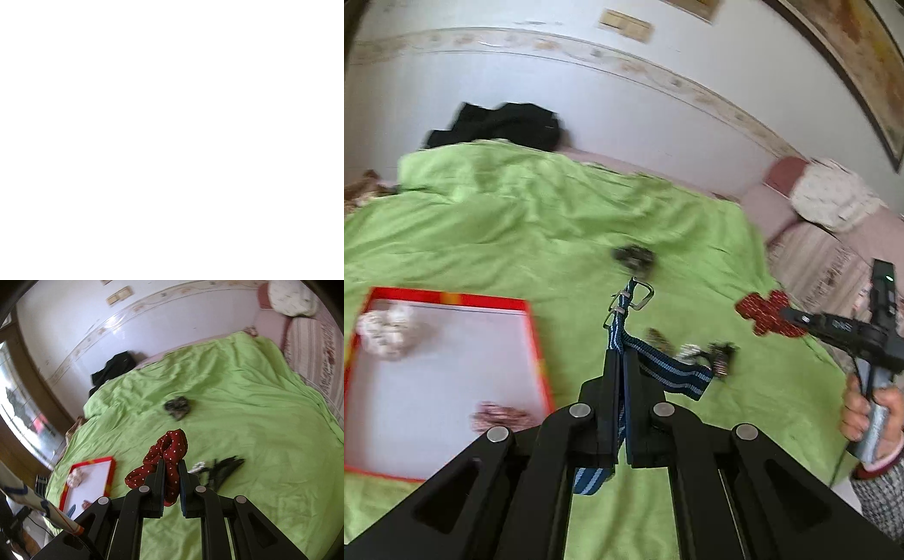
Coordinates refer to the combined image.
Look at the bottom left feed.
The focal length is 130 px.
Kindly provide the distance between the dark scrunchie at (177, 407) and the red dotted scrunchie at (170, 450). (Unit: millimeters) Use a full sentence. Measured point to point, the dark scrunchie at (177, 407) and the red dotted scrunchie at (170, 450) are 357 mm apart.
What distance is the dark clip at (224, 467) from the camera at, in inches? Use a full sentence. Measured from the camera, the dark clip at (224, 467) is 10.7 in away.
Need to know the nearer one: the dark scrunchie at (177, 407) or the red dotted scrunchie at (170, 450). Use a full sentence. Looking at the dark scrunchie at (177, 407) and the red dotted scrunchie at (170, 450), what sits nearer the lens is the red dotted scrunchie.
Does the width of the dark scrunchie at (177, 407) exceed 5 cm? Yes.
